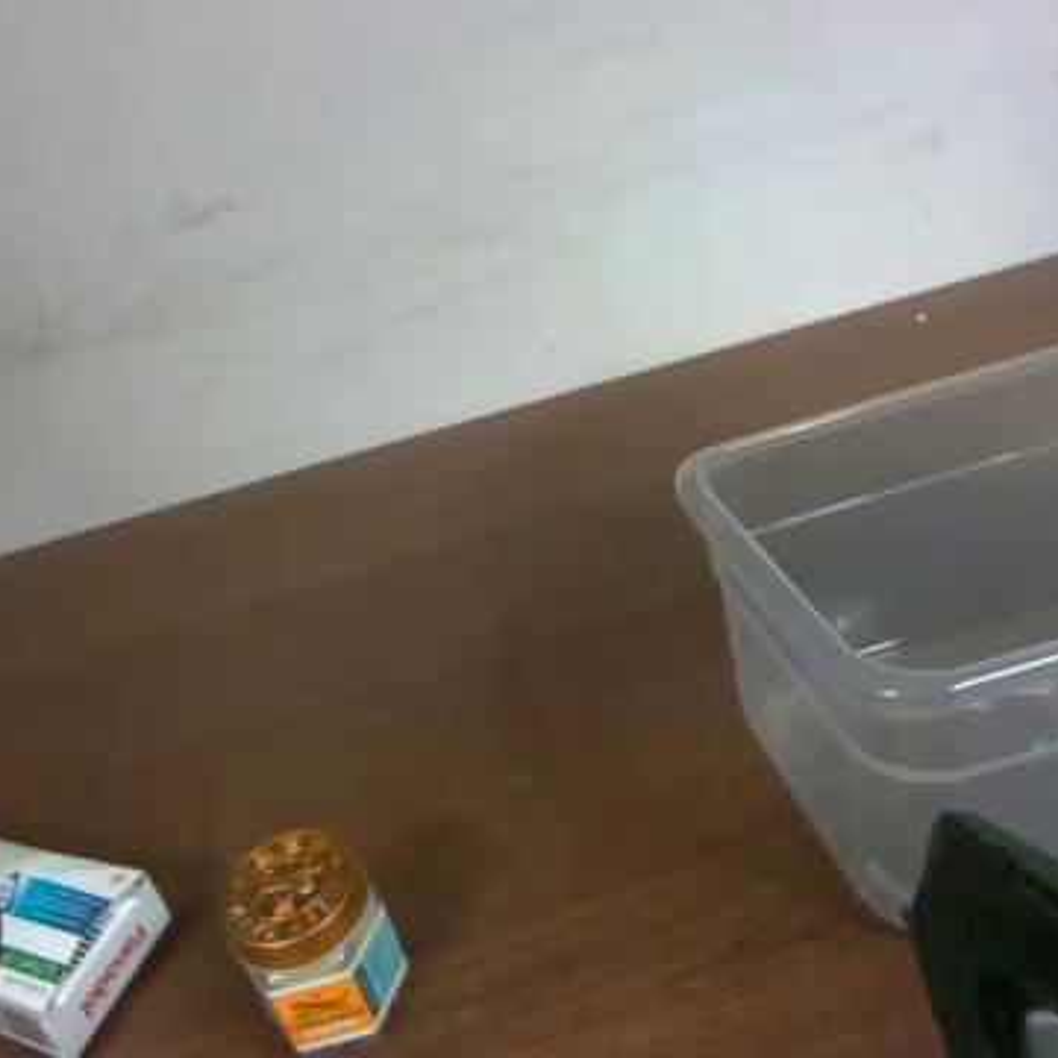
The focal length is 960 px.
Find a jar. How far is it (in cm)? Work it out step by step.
Location: (307, 915)
Endpoints: (252, 975), (379, 902)
Span in the image = sqrt((379 - 252)^2 + (975 - 902)^2) = 146 px
Real span ≈ 3.8 cm
Distance = focal length * real span / span in the image = 960 * 3.8 / 146 = 25.0 cm
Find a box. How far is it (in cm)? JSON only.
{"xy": [80, 906], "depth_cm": 30.2}
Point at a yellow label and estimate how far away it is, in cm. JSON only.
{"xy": [327, 1012], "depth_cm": 26.2}
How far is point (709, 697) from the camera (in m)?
0.364
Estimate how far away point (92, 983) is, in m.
0.289
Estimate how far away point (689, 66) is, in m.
0.560
